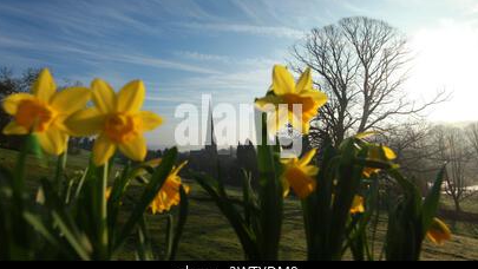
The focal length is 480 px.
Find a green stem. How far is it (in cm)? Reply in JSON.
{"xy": [103, 214], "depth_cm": 34.1}
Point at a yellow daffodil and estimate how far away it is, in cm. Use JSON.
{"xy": [116, 122], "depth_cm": 33.8}
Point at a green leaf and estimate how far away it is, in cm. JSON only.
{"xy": [148, 194], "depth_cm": 36.4}
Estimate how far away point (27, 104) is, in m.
0.322
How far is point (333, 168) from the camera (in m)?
0.385
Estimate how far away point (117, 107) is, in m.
0.339
